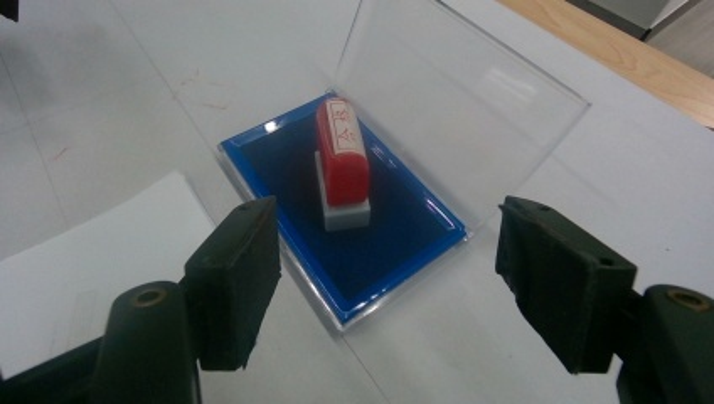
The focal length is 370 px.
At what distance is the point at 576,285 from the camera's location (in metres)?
0.073

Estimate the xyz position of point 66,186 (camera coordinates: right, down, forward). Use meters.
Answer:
(-0.179, -0.010, 0.224)

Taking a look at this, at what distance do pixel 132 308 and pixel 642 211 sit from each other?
271 mm

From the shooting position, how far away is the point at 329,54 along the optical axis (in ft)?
0.975

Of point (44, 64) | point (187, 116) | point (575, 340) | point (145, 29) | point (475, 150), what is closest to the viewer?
point (575, 340)

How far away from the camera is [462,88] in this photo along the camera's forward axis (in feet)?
0.721

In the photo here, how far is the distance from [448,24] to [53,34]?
0.319 m

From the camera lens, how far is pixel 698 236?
0.217 meters

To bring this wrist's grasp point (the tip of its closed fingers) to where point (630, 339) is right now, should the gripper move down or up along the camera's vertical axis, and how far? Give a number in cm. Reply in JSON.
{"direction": "down", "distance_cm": 2.0}

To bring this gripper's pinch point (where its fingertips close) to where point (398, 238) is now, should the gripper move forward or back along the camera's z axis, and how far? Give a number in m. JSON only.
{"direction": "forward", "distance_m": 0.082}

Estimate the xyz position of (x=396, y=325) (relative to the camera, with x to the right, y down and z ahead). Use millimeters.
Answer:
(20, 62, 184)

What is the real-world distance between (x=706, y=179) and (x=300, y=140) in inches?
10.53

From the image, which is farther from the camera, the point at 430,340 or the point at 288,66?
the point at 288,66

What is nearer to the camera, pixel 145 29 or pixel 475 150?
pixel 475 150

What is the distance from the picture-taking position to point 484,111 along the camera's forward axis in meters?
0.214

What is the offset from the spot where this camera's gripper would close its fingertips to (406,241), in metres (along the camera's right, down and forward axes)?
(0.018, 0.015, 0.080)

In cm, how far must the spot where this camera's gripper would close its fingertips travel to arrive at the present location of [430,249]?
8.6

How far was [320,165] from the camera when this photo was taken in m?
0.189

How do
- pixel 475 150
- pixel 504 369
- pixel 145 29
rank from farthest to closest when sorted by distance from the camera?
1. pixel 145 29
2. pixel 475 150
3. pixel 504 369

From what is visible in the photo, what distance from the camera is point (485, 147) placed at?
8.74 inches

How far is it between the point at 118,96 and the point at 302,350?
22.9cm

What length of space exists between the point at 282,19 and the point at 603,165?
281 millimetres

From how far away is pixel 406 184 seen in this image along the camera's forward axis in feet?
0.693

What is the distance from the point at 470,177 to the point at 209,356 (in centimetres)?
19.8

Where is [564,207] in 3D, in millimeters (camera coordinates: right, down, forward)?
(129, 4, 225)

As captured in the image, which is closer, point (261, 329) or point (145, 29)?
point (261, 329)

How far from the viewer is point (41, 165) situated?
0.232m
